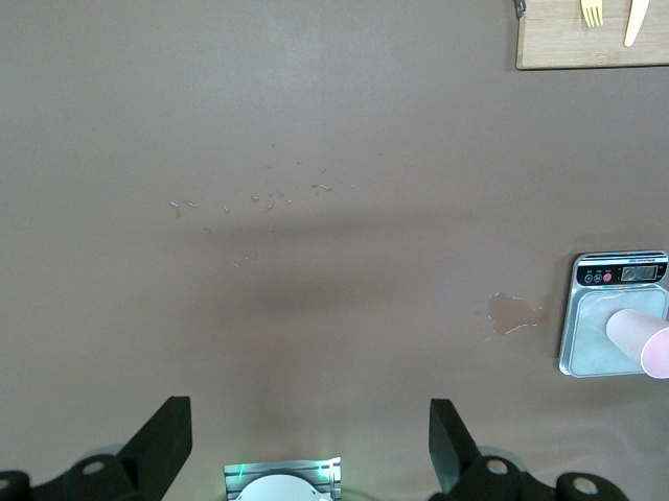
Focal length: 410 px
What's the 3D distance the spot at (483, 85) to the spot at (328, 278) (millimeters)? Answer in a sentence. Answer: The distance separating the spot at (483, 85) and the spot at (328, 278) is roughly 331 millimeters.
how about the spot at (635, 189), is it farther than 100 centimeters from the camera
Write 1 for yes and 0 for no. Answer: 0
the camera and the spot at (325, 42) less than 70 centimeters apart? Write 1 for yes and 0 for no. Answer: 1
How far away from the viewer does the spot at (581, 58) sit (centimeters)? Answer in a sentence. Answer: The camera is separated from the spot at (581, 58) by 51.6 centimeters.
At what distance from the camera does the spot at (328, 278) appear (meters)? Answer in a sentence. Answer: Looking through the camera, the spot at (328, 278) is about 0.587 meters away.
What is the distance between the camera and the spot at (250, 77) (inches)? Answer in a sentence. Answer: The z-distance from the camera to the spot at (250, 77) is 19.7 inches.
